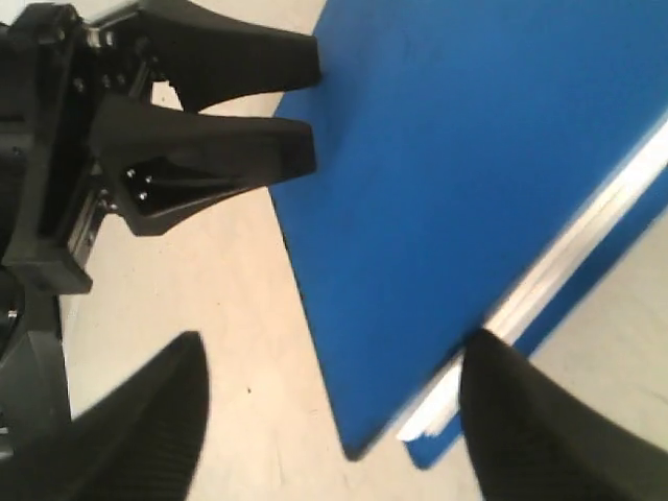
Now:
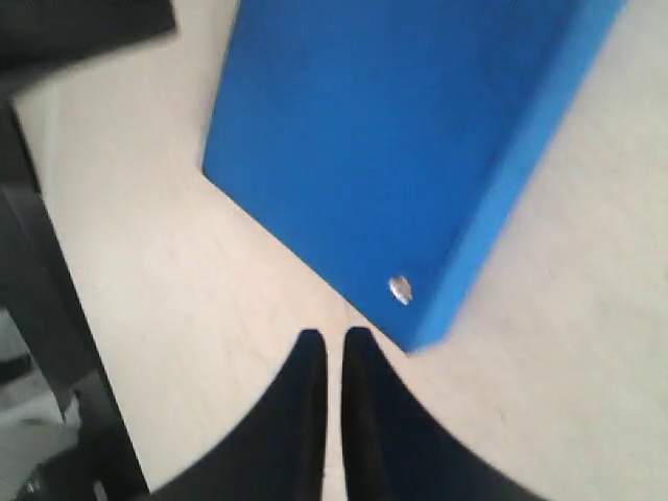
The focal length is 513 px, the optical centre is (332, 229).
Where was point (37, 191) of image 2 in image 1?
[58, 340]
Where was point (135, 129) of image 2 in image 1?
[143, 294]
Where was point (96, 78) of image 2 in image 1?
[122, 249]
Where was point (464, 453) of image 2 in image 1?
on the gripper
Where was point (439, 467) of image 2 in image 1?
on the gripper
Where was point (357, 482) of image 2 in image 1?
on the gripper
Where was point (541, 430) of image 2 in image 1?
out of view
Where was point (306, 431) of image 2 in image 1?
on the gripper
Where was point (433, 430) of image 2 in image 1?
on the gripper
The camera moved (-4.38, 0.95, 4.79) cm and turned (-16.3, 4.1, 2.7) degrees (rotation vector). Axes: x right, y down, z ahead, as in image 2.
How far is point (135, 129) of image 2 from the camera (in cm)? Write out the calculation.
Same point in image 1: (143, 294)
Lens distortion: small
With the camera's turn undone = (143, 294) rotated by (16.3, -4.1, -2.7) degrees = (99, 157)
Parallax in x = 99 - 135 = -36 px
Pixels from centre = 99 - 332 = -233 px
Depth = (focal length * move right - pixels from centre * move ahead) / parallax = (513 * (-4.38) - (-233) * 4.79) / (-36) = (-2246.94 - (-1116.07)) / (-36) = -1130.87 / (-36) = 31.4 cm
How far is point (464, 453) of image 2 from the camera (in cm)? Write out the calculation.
Same point in image 1: it moves with the camera, so can't triangulate
Depth by eye ~ 6.9 cm
